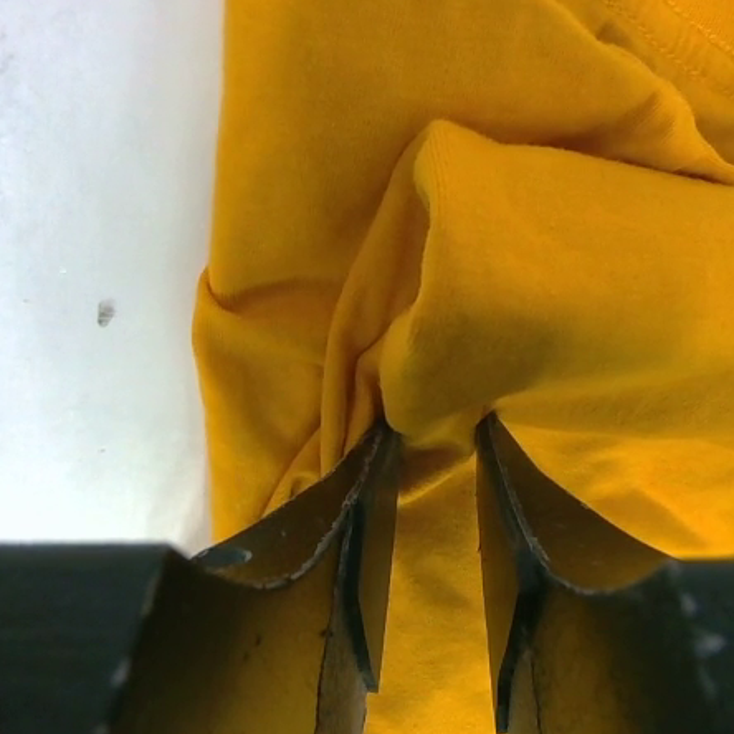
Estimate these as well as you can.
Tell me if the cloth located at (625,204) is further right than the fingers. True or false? True.
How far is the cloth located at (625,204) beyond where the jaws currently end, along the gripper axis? Something like 2.2 centimetres.
